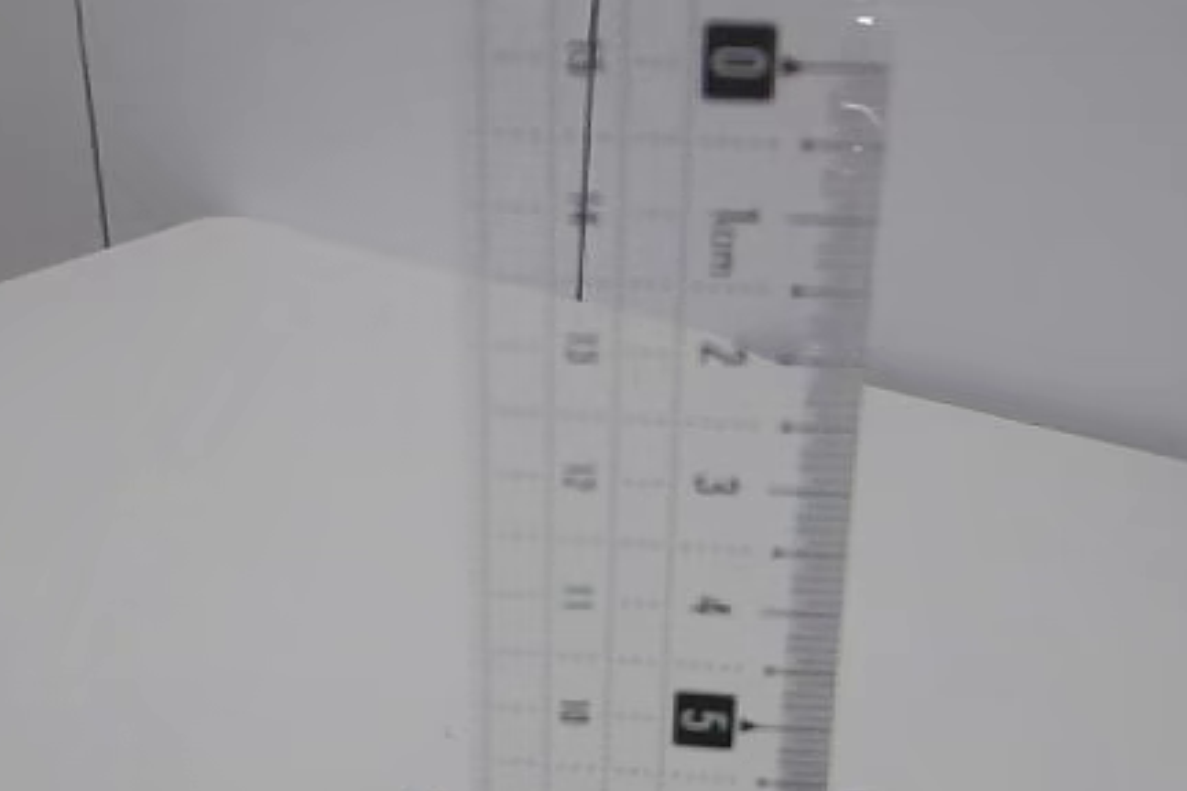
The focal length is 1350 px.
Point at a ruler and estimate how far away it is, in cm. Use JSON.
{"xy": [677, 149], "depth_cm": 9.8}
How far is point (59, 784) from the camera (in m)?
0.456
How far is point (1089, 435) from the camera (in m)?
0.796
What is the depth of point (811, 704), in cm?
10.9
